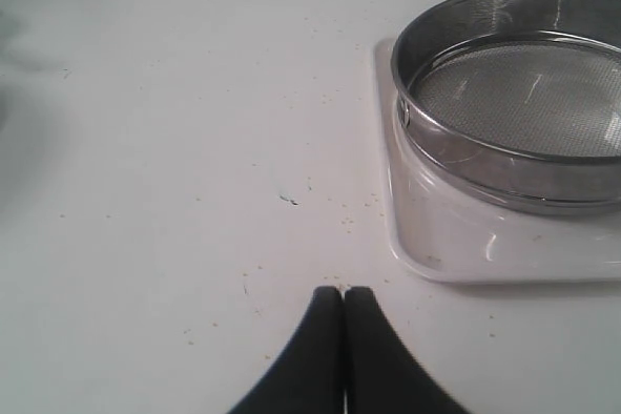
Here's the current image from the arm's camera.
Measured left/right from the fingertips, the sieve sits 15.0cm to the right.
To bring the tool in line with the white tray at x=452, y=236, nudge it right.
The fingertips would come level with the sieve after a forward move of 29.2cm.
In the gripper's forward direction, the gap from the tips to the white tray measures 16.9cm.
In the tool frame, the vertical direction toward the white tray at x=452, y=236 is down.
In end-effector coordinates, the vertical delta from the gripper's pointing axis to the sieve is 0.5cm up.
